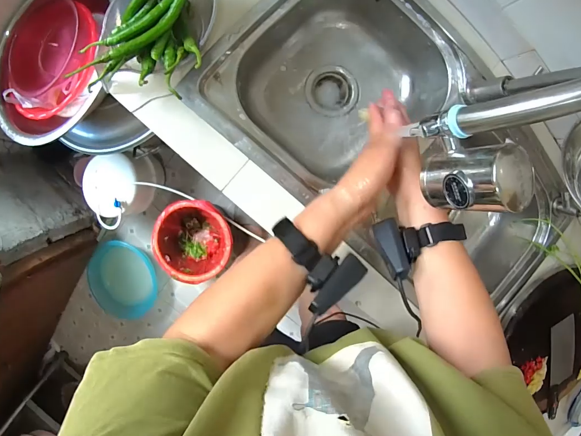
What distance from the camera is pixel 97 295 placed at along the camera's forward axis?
1.311 metres

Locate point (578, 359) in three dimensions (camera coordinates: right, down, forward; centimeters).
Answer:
(72.3, 35.2, 57.3)

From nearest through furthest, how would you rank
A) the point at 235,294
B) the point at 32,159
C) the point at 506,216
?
1. the point at 235,294
2. the point at 506,216
3. the point at 32,159

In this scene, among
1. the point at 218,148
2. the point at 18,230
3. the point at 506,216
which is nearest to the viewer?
the point at 218,148

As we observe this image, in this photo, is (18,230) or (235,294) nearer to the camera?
(235,294)

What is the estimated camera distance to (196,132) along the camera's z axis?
483mm

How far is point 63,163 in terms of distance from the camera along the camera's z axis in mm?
1200

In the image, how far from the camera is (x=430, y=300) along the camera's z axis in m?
0.359

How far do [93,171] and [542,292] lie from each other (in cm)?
125.6

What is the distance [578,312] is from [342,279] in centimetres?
66.2

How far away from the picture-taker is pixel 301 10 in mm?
539

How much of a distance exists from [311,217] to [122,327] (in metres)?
1.443

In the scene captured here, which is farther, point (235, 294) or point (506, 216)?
point (506, 216)

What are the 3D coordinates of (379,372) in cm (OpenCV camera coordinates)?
(8.2, 14.4, 28.8)

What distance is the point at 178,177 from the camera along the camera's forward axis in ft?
4.257

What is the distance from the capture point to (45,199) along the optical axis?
37.69 inches

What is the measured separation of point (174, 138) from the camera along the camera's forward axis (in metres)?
0.484

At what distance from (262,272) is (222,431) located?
168mm

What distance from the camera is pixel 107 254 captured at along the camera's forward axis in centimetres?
119.4

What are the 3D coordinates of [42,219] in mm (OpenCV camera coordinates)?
(-781, -7, 864)

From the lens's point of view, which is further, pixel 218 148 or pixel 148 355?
pixel 218 148

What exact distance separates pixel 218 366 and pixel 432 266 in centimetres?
25.2

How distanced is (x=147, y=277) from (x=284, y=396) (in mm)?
1139
